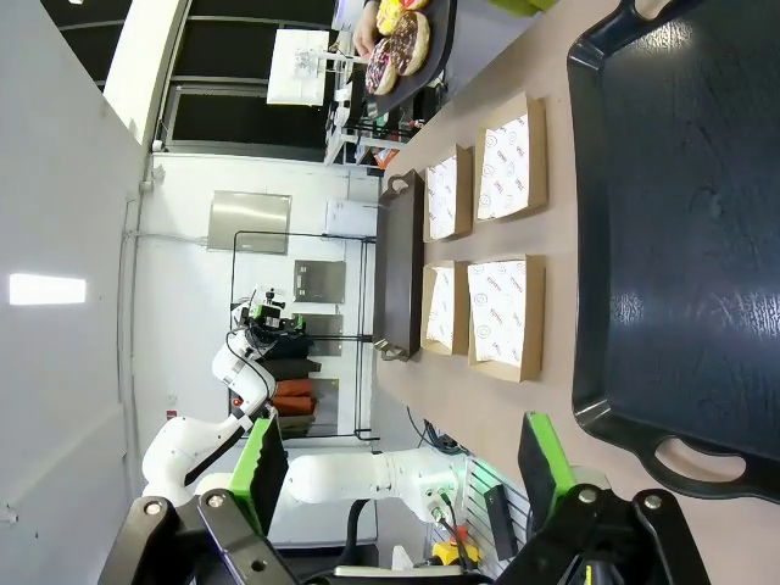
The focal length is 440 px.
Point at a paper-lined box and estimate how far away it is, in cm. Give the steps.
Pixel: (507, 283)
Edge pixels: (505, 257), (505, 379)
Apparent span = 379 - 257 = 122 px
Physical span ~ 14.8 cm
Distance = focal length * physical span / apparent span = 440 * 14.8 / 122 = 53.4 cm
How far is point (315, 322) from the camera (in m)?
4.215
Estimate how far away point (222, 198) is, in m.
3.983
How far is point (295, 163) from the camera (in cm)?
419.5
